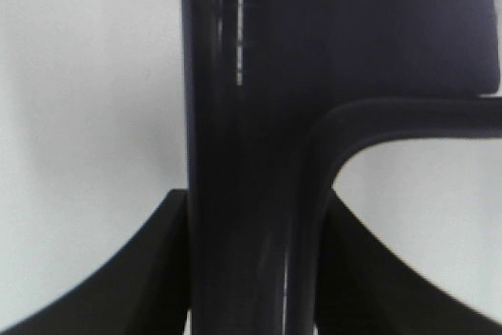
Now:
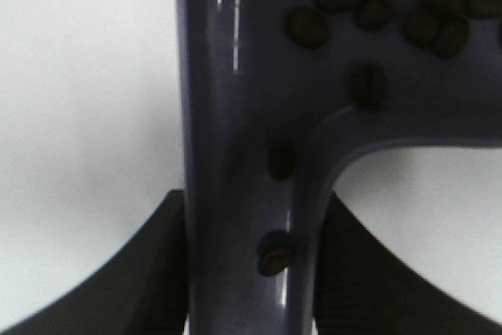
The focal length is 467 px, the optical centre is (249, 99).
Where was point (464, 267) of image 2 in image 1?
[445, 174]
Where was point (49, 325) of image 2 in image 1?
on the gripper
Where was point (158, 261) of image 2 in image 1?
on the gripper
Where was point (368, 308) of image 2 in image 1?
on the gripper
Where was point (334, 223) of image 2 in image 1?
on the gripper
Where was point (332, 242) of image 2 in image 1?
on the gripper
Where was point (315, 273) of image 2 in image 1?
on the gripper
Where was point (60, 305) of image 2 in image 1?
on the gripper
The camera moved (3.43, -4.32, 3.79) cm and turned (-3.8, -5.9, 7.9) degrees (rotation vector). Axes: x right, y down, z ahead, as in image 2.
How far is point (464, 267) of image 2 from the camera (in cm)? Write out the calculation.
Match in image 1: (445, 174)
Lens distortion: small
Corrected for the turn = (445, 174) rotated by (3.8, 5.9, -7.9) degrees = (510, 113)
Disparity in y = 113 - 267 = -154 px
Pixels from centre = 113 - 99 = 14 px
Depth = (focal length * move down - pixels from centre * move ahead) / disparity = (467 * (-4.32) - 14 * 3.79) / (-154) = (-2017.44 - 53.06) / (-154) = -2070.5 / (-154) = 13.4 cm
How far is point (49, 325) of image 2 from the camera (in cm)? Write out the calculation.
Match in image 1: it moves with the camera, so can't triangulate
Estimated depth: about 6.4 cm
